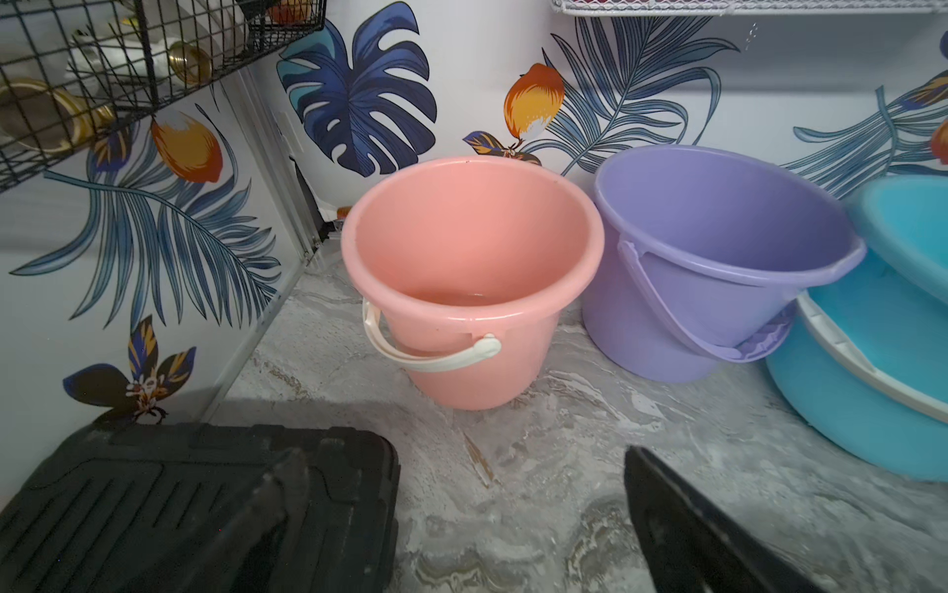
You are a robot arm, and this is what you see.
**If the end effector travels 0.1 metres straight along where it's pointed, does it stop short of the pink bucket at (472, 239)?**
Yes

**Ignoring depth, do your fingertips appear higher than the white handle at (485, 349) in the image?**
No

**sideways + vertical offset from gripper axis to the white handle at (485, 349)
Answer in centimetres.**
Right by 1.1 centimetres, down by 3.9 centimetres

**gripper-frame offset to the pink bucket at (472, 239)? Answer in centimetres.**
Right by 0.4 centimetres, down by 3.9 centimetres, forward by 28.8 centimetres

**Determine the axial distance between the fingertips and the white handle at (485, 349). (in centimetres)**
10.4 centimetres

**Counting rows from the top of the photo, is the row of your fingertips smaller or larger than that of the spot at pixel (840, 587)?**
Smaller

